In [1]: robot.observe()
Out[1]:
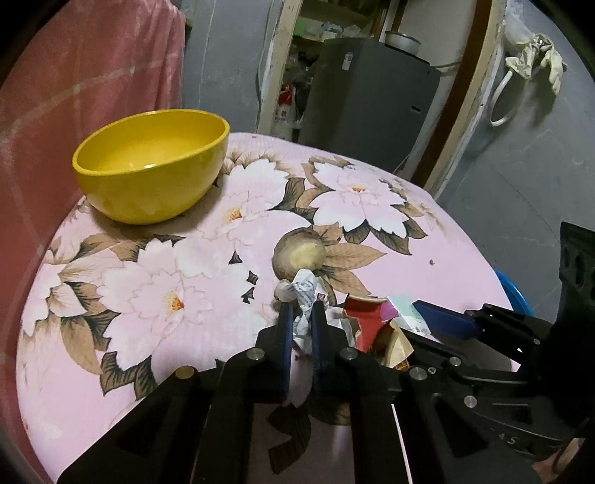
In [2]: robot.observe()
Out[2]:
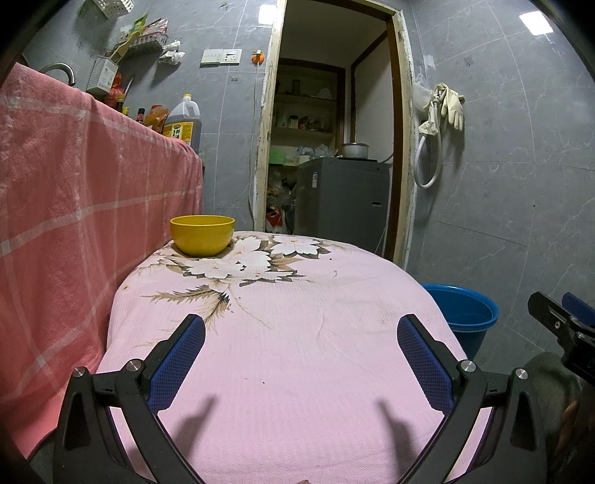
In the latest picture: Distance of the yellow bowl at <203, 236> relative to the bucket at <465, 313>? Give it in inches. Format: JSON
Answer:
{"estimate_in": 26.7}
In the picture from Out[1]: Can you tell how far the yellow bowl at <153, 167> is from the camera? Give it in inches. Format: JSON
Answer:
{"estimate_in": 4.1}
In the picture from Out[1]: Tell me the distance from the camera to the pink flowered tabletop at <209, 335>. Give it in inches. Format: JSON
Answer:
{"estimate_in": 4.4}
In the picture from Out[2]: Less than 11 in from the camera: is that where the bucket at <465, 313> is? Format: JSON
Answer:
{"estimate": false}
